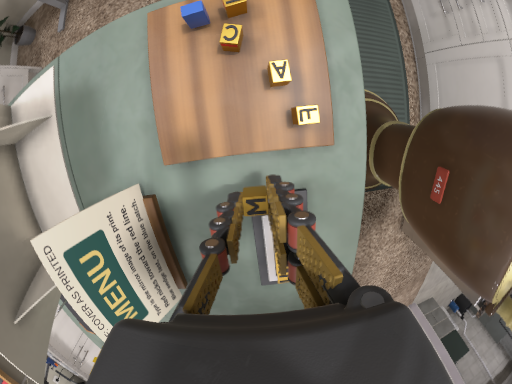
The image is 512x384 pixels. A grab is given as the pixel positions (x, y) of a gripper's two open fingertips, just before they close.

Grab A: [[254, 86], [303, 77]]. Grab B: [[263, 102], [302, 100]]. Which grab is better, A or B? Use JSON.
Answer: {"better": "A", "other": "misses"}

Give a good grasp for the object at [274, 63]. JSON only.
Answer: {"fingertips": [[257, 78], [297, 72]]}

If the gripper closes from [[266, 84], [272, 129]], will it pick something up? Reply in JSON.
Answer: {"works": false, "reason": "misses"}

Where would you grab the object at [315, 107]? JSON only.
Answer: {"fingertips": [[299, 96], [306, 133]]}

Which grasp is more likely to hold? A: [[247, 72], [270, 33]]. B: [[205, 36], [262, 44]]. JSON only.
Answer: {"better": "B", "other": "misses"}

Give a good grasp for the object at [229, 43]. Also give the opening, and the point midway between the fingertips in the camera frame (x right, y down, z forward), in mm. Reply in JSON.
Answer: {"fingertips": [[213, 40], [252, 42]], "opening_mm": 41, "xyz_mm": [-24, -155, 168]}

